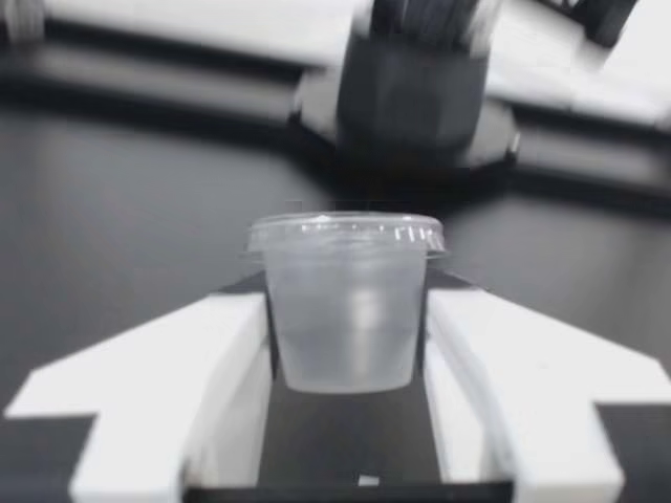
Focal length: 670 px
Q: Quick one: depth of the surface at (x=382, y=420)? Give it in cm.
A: approximately 32 cm
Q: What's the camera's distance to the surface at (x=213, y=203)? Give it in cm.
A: approximately 47 cm
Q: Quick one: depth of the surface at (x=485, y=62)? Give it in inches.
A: approximately 21 in
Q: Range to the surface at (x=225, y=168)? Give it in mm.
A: approximately 514 mm
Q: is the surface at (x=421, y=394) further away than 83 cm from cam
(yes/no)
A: no
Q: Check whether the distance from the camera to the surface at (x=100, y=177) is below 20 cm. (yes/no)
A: no
